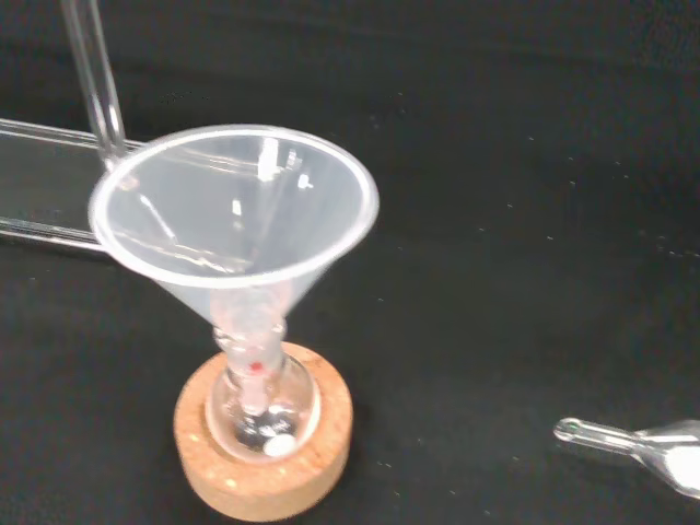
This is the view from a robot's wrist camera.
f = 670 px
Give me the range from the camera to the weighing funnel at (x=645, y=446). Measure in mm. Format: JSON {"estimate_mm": 329}
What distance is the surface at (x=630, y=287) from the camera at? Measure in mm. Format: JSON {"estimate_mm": 411}
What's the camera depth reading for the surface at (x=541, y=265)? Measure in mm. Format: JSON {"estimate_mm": 420}
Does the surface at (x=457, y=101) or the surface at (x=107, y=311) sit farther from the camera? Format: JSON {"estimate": "surface at (x=457, y=101)"}
